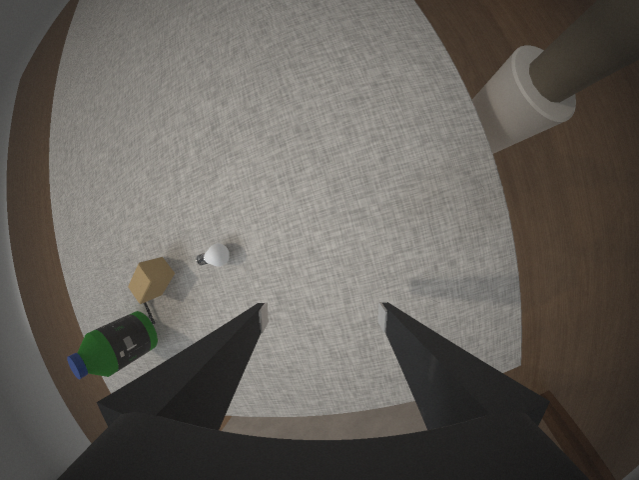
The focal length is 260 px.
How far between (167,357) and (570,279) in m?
1.311

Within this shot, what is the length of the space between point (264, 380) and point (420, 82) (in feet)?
1.182

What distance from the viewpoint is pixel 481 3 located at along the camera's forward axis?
0.617 metres

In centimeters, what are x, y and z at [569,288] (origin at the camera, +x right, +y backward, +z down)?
(103.5, -69.5, 20.0)

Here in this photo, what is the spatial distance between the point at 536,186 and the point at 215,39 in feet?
3.402

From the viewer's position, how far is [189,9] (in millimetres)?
235

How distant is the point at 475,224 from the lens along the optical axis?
0.206m

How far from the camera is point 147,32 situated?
253 mm

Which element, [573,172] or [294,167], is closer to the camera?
[294,167]

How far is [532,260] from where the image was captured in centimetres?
72.9

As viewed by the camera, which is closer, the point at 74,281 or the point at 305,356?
the point at 305,356

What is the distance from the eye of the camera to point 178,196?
0.263 m

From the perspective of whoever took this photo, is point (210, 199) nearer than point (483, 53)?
Yes

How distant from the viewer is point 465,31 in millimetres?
666

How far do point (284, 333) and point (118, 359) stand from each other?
217 millimetres

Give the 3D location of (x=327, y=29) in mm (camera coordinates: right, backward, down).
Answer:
(9, -209, -221)

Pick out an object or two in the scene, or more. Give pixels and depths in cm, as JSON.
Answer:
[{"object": "bottle", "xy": [114, 346], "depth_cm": 22.4}, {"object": "block", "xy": [150, 279], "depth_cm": 23.6}, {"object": "bulb", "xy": [214, 256], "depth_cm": 23.5}]

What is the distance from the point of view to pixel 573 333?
0.699 meters
